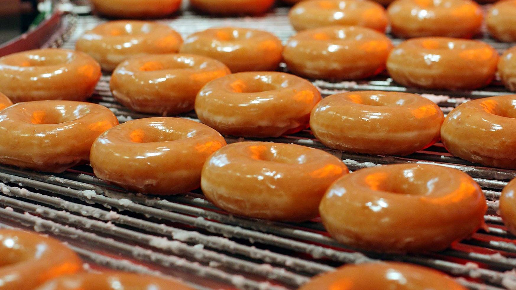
<question>how far away is the golden brown donut located at x=402, y=208 from the camera in this shot
Give it in inches. Just the number.</question>
<answer>20.3</answer>
<question>Along the viewing direction, how far away is the spot at x=76, y=154 in inches? Just the number.</question>
<answer>24.3</answer>
<question>Estimate the distance between the camera and the spot at x=63, y=134. Give it in inches. Just the number.</question>
<answer>24.1</answer>
<question>Estimate the distance between the camera and the spot at x=506, y=125. Give it in inches. Just the number.</question>
<answer>24.1</answer>
